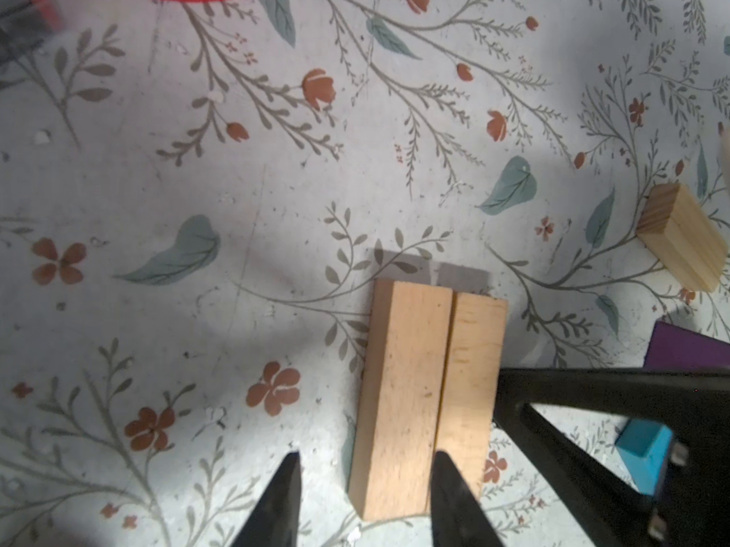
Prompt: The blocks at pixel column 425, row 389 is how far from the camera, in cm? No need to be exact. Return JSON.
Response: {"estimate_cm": 13}

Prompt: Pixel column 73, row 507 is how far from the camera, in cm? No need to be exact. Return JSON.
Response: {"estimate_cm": 10}

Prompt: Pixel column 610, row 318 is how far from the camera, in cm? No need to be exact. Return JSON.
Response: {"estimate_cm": 19}

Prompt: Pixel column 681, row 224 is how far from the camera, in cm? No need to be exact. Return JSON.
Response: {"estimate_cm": 19}

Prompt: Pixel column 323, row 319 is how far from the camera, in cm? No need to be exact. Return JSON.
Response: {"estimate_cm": 13}

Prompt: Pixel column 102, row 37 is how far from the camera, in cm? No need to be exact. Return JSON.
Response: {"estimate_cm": 10}

